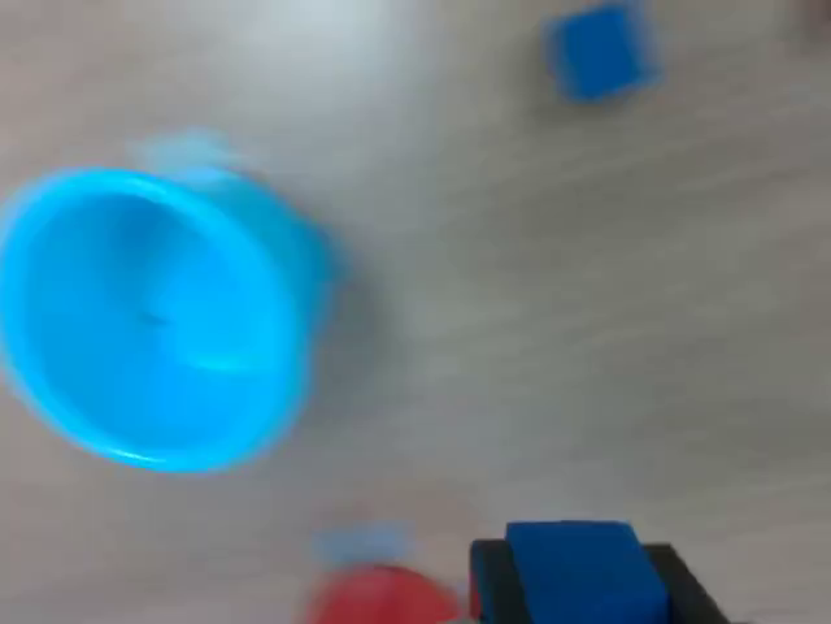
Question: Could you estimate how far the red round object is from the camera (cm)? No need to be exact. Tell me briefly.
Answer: I'd say 34 cm.

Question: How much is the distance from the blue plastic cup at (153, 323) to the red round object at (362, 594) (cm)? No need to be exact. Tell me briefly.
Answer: Somewhere around 14 cm.

